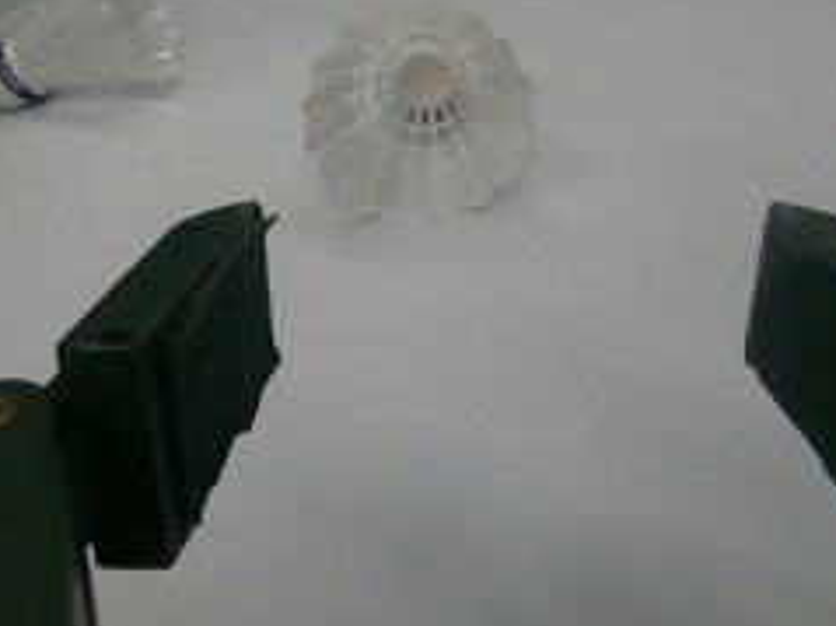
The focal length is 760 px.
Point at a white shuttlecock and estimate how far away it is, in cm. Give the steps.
Position in the image: (418, 106)
Endpoints: (306, 110), (529, 110)
Size in the image = 529 − 306 = 223 px
Physical size ≈ 6.3 cm
Distance = focal length × physical size / size in the image = 760 × 6.3 / 223 = 21.5 cm
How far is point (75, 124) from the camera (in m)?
0.295
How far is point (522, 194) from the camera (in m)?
0.226
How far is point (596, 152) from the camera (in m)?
0.239
